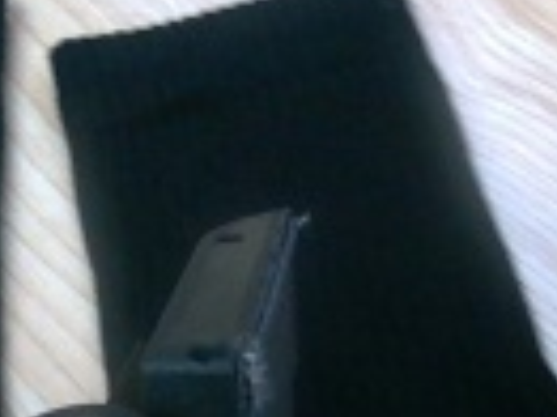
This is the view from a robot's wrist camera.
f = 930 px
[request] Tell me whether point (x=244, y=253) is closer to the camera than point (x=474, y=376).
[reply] Yes
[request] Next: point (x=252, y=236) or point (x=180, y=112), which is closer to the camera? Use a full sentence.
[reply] Comparing how far point (x=252, y=236) and point (x=180, y=112) are from the camera, the nearer is point (x=252, y=236).
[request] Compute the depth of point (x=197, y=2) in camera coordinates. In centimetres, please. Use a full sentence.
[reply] The distance from the camera to point (x=197, y=2) comes out to 19.7 centimeters.
